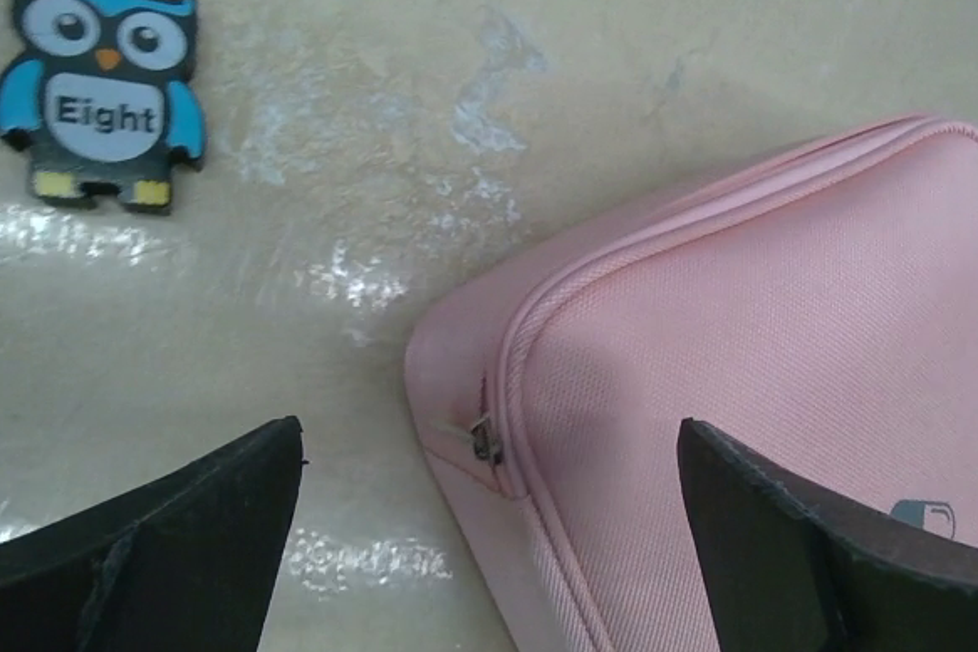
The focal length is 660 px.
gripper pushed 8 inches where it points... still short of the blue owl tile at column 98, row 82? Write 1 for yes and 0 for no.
0
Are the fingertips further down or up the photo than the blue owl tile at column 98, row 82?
Down.
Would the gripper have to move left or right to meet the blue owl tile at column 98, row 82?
Left.
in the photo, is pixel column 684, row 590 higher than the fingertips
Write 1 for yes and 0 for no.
0.
